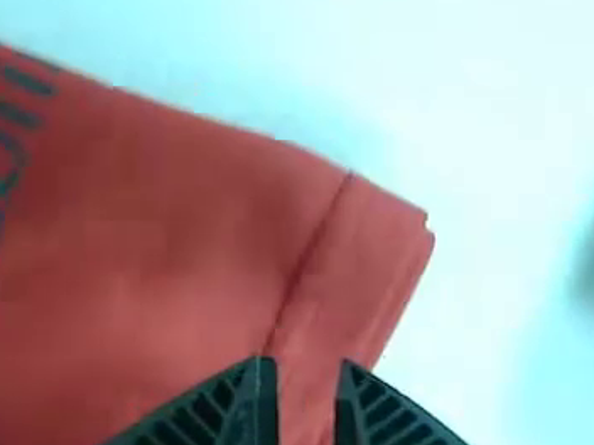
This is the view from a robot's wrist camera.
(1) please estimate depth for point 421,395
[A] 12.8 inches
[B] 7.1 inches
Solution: B
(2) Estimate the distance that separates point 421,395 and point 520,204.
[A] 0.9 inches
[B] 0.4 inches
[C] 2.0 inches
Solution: C
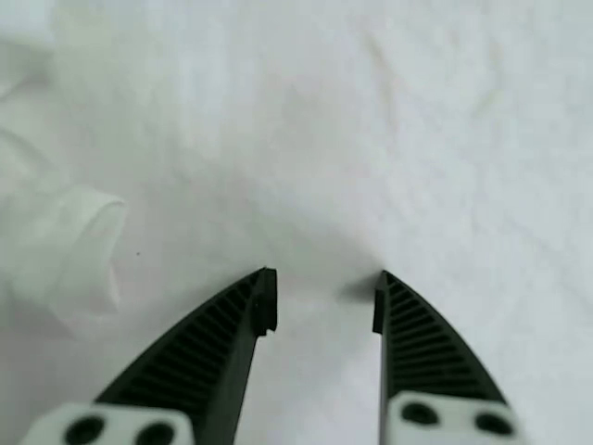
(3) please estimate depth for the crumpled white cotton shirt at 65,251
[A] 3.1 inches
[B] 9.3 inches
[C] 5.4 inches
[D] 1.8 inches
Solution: C
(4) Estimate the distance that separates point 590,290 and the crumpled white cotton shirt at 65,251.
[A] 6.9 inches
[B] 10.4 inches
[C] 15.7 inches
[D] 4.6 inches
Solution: A
